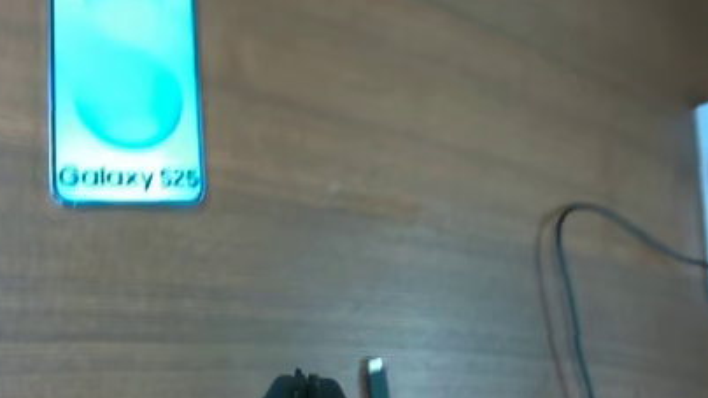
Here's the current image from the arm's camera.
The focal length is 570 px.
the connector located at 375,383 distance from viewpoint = 31.8cm
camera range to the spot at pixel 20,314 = 22.6cm
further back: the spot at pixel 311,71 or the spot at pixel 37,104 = the spot at pixel 311,71
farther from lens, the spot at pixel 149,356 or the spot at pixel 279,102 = the spot at pixel 279,102
